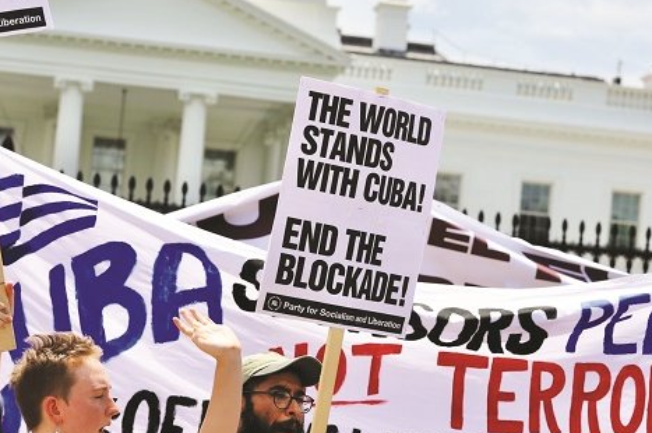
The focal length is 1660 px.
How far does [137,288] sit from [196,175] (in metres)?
43.0

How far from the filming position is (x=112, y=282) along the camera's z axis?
21.1 ft

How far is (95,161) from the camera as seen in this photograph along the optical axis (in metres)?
51.0

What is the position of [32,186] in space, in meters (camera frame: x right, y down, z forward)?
(-1.14, -0.12, 6.51)

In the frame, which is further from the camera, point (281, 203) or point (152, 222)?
point (152, 222)

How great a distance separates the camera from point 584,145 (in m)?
54.6

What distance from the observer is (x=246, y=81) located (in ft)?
166

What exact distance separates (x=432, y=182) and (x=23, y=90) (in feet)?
156

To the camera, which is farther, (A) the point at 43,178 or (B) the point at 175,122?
(B) the point at 175,122

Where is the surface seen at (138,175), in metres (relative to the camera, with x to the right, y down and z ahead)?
(-5.88, -1.29, 52.43)

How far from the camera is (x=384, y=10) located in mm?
57574

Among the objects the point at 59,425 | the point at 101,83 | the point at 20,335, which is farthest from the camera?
the point at 101,83

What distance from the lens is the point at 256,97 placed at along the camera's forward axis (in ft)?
166

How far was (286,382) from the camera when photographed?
4995 millimetres

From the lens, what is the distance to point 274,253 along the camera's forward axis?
4.57 meters

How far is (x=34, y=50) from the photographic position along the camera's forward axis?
4918 centimetres

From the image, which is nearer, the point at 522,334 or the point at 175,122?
the point at 522,334

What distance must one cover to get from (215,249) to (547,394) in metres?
1.56

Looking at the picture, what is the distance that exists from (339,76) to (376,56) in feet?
13.3

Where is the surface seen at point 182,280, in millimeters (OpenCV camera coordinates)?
(-567, 251, 6565)

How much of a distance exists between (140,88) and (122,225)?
44652 mm

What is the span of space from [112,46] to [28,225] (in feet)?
144

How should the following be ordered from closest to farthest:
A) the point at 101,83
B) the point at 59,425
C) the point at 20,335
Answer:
1. the point at 59,425
2. the point at 20,335
3. the point at 101,83
